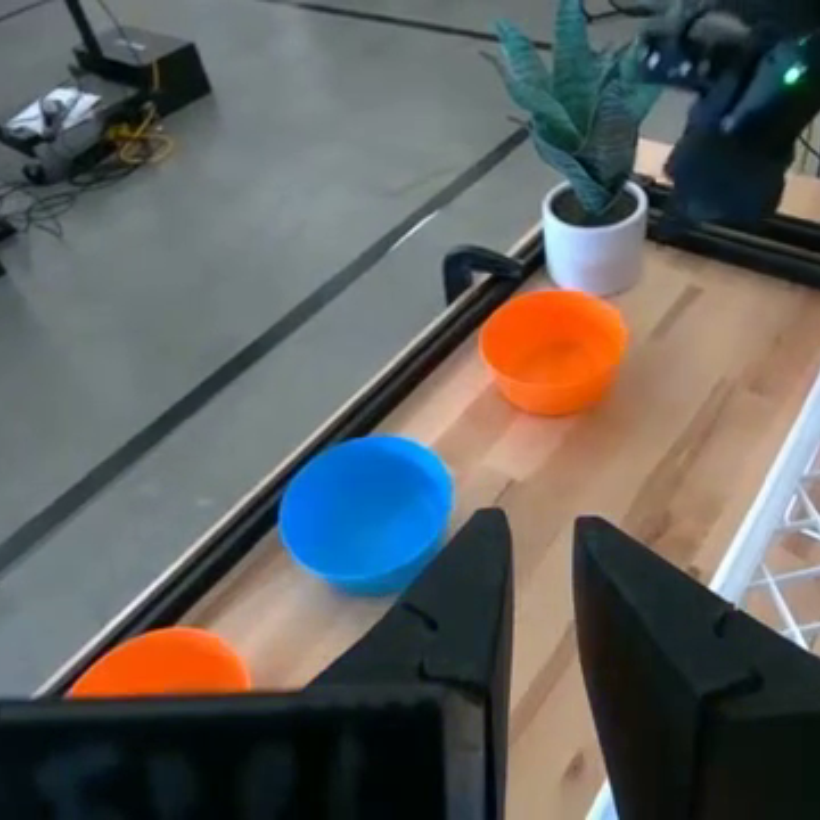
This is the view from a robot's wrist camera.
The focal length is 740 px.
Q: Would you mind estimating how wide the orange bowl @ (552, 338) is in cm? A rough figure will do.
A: 12
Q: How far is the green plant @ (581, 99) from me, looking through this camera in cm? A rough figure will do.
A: 60
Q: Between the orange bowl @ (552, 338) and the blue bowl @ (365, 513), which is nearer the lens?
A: blue bowl
